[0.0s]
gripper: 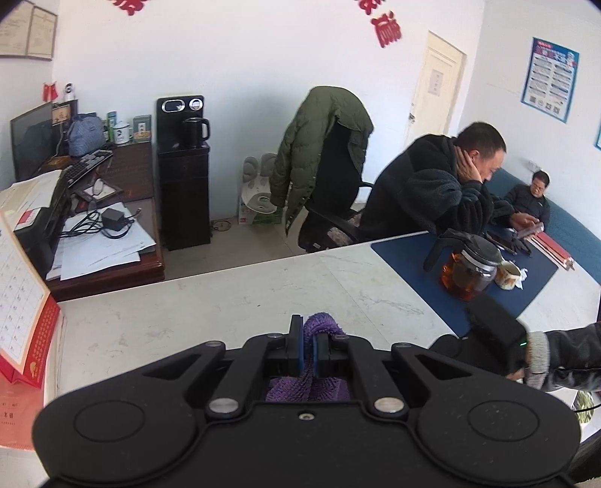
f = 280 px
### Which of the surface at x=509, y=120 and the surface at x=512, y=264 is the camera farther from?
the surface at x=509, y=120

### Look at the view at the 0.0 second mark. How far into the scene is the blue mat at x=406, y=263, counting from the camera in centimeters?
67.4 centimeters

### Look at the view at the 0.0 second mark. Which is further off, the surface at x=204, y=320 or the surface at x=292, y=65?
the surface at x=292, y=65

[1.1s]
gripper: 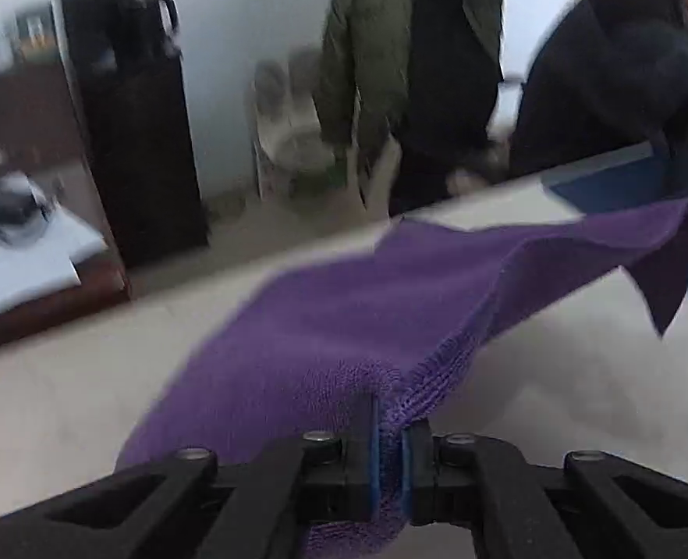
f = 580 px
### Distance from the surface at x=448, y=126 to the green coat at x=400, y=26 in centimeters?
33.0 centimeters

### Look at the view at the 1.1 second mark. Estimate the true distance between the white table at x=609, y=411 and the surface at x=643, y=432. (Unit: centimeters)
3.6 centimeters

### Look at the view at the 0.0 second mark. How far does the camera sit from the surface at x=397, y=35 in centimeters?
171.9 centimeters

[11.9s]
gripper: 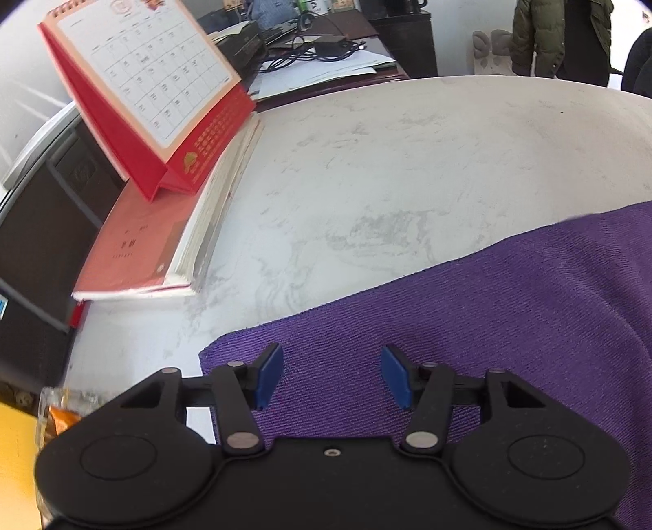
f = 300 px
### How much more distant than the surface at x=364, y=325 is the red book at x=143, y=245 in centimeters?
7.4 centimeters

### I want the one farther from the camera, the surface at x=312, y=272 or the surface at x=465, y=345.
the surface at x=312, y=272

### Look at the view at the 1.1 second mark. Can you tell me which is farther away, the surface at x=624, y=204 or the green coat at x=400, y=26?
the green coat at x=400, y=26

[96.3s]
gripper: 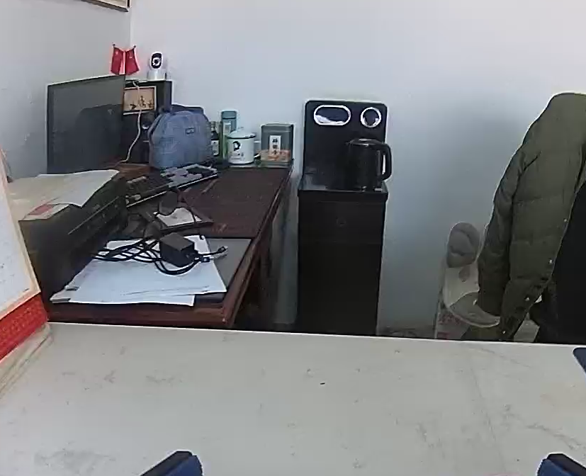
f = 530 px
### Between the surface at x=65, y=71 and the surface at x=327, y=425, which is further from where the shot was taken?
the surface at x=65, y=71

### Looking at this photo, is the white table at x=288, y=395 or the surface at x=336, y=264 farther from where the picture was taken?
the surface at x=336, y=264

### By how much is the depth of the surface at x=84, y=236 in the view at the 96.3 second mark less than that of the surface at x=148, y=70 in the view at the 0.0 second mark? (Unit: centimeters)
24.9 centimeters

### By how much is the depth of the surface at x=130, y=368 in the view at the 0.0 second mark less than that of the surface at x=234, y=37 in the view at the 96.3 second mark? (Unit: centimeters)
157.5 centimeters

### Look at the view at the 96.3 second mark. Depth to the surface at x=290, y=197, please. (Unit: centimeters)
198.7 centimeters

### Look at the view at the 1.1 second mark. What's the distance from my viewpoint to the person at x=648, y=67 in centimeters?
80.2 centimeters

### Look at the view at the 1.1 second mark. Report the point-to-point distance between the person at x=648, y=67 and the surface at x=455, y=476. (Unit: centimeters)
92.6 centimeters

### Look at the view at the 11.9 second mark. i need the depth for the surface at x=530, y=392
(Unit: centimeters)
7.2 centimeters

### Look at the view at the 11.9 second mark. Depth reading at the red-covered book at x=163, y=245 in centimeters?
23.1 centimeters

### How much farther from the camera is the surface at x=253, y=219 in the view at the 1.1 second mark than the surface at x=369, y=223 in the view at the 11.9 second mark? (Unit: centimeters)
185.3 centimeters

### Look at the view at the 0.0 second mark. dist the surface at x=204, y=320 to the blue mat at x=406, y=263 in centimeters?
49.0 centimeters

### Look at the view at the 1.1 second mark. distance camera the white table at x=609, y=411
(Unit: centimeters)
44.0 centimeters

